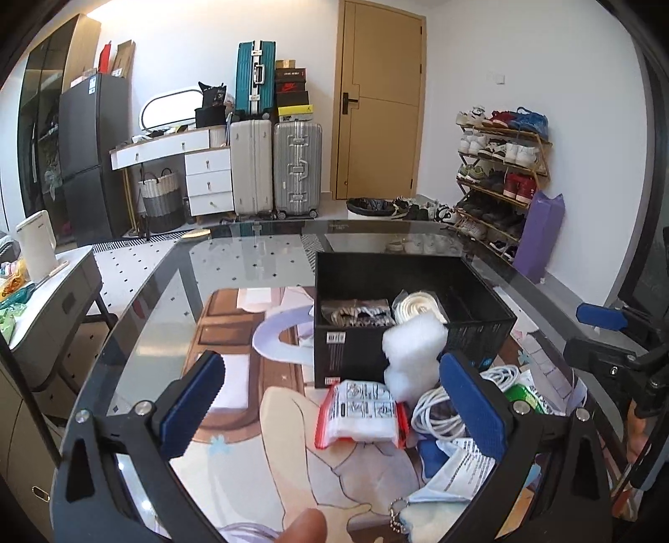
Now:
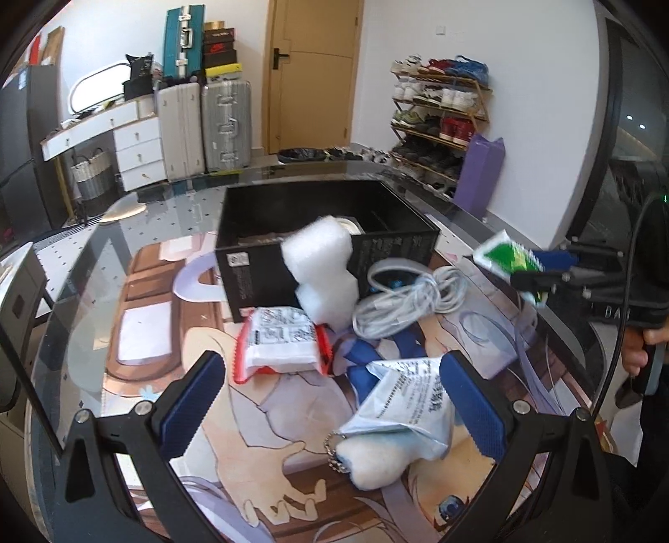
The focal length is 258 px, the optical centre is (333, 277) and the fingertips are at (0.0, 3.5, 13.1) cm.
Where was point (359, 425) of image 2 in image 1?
[426, 495]
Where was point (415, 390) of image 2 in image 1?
[477, 466]
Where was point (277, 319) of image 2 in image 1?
[363, 394]
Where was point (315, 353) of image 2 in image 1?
[394, 429]
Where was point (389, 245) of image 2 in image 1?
[472, 332]
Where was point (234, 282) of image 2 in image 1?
[326, 355]
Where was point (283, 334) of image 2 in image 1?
[368, 409]
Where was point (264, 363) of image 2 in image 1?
[347, 434]
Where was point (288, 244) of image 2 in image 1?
[390, 334]
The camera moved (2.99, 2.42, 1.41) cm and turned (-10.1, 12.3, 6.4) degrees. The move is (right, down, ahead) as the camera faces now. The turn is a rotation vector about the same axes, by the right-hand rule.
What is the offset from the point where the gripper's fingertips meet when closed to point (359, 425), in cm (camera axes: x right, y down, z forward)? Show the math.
Same point in image 1: (426, 495)
Lens distortion: too large to triangulate
Estimated depth ≈ 12.3 cm
Right of the camera ≈ 1.4 cm
Down from the camera ≈ 8.0 cm
From the fingertips = (right, down, depth) - fingertips = (1.4, 8.0, 12.3) - (0.0, 3.5, 13.1) = (1.4, 4.5, -0.8) cm
Between the fingers? no
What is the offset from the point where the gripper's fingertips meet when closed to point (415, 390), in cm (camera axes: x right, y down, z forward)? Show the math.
Same point in image 1: (477, 466)
Lens distortion: too large to triangulate
Estimated depth ≈ 14.4 cm
Right of the camera ≈ 5.1 cm
Down from the camera ≈ 7.0 cm
From the fingertips = (right, down, depth) - fingertips = (5.1, 7.0, 14.4) - (0.0, 3.5, 13.1) = (5.1, 3.5, 1.3) cm
Between the fingers? no
